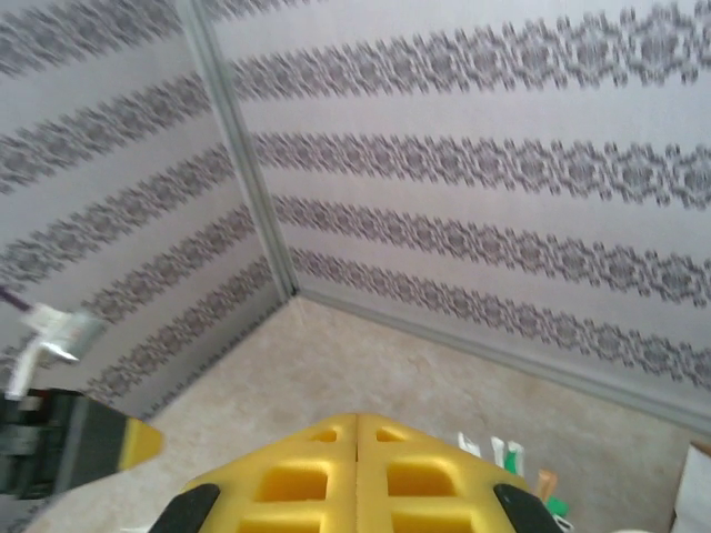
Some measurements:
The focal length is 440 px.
<question>How far off is pixel [583, 494] from whoever took this picture (cm)? Leave out the unit.</question>
<answer>54.3</answer>
<question>Depth of pixel [476, 484] from the viewer (cm)? Leave out the unit.</question>
<answer>6.3</answer>
<question>Let me know the depth of pixel [526, 342]. Measure in cm. Leave out the unit.</question>
<answer>73.7</answer>
<question>Is pixel [470, 384] less than 30 centimetres from the camera? Reply YES or NO.</question>
<answer>NO</answer>
<question>Depth ordering question: pixel [378, 228] in front of pixel [364, 127] relative to the camera? Reply YES or NO.</question>
<answer>NO</answer>
